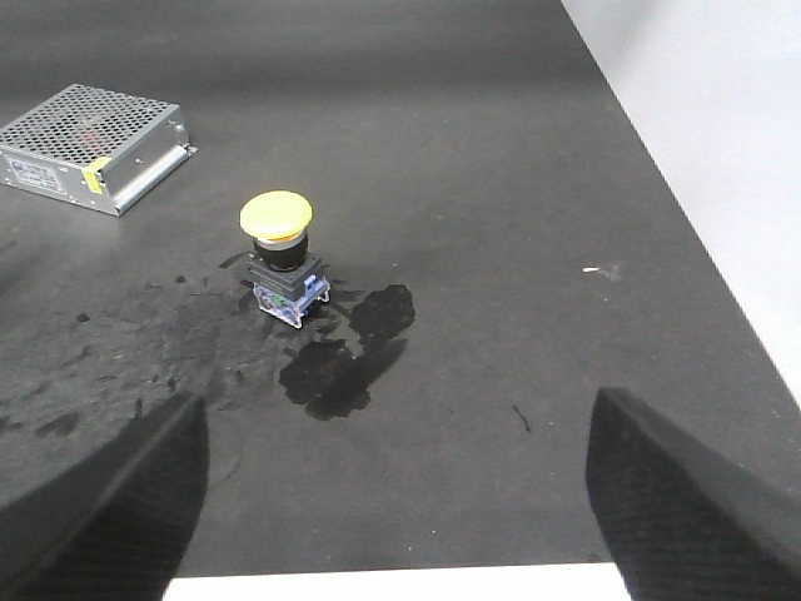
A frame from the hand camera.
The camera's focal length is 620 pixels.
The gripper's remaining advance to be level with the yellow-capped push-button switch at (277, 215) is 22.4 cm.
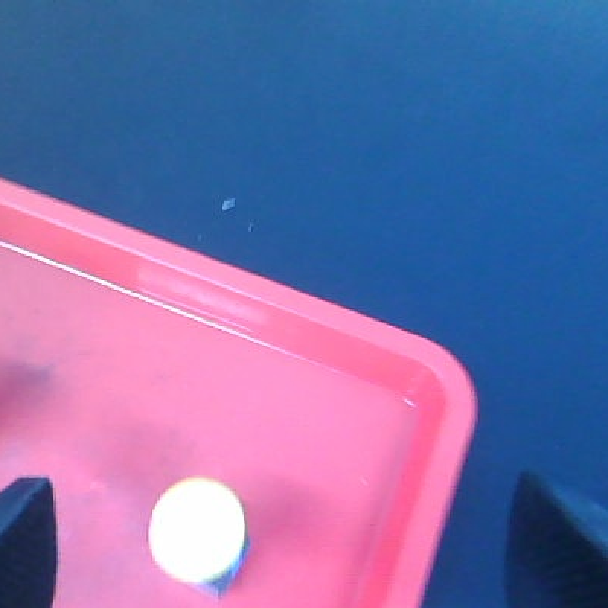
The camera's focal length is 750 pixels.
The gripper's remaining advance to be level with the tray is 28.9 cm.
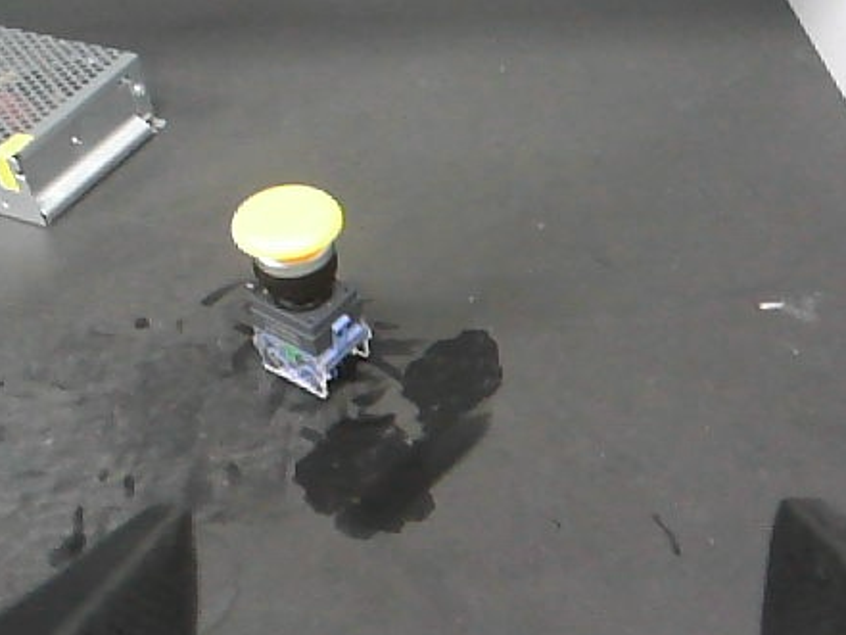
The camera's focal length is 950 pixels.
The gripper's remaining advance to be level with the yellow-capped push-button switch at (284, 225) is 22.4 cm.
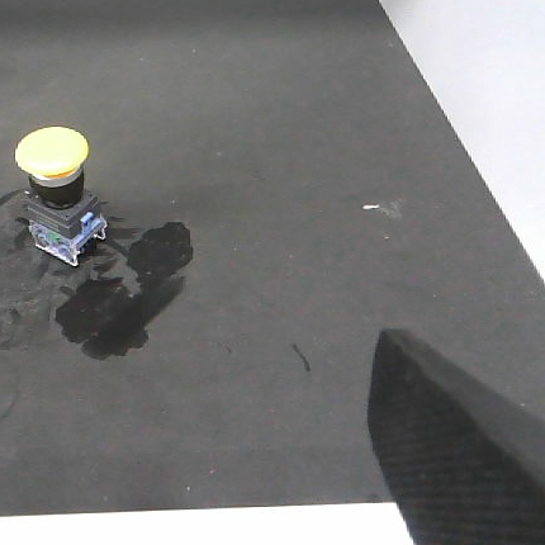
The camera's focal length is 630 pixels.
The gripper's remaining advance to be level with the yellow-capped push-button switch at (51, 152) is 23.2 cm.
